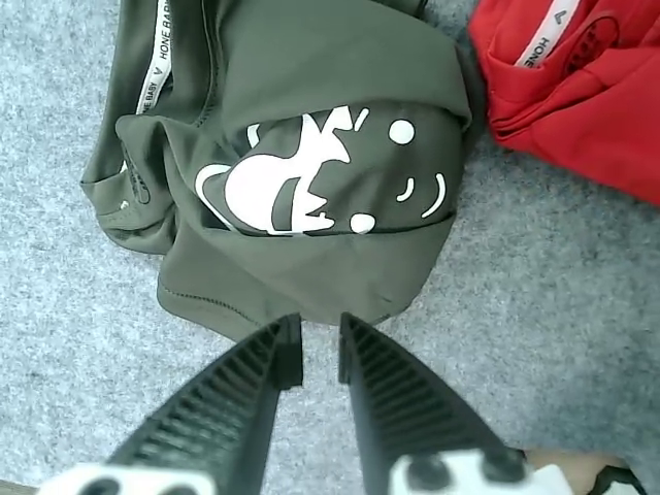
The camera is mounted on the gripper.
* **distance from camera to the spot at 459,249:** 0.233 m
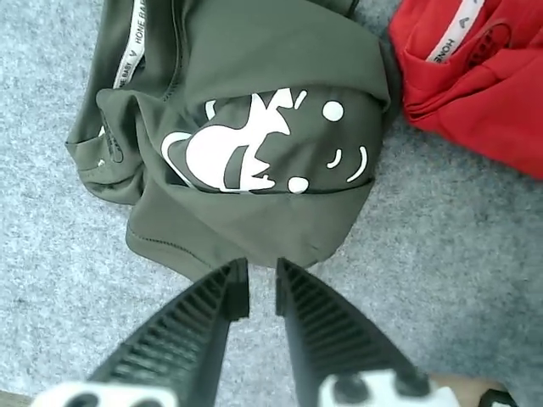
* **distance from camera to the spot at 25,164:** 0.267 m
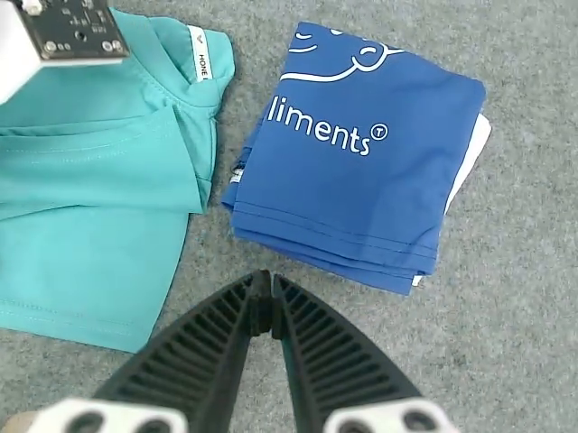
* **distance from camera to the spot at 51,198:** 0.261 m
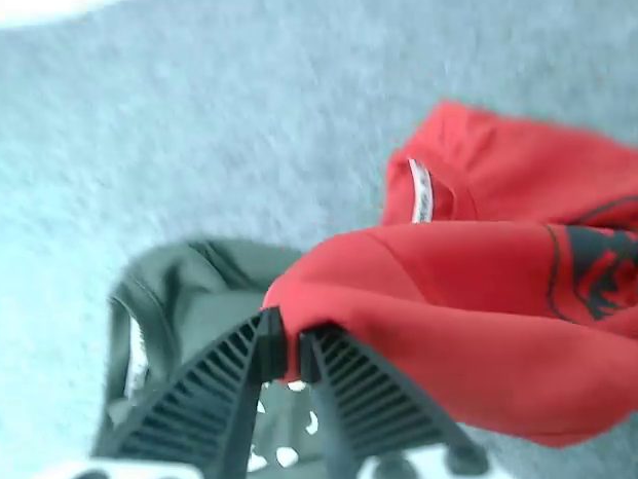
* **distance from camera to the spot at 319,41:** 0.355 m
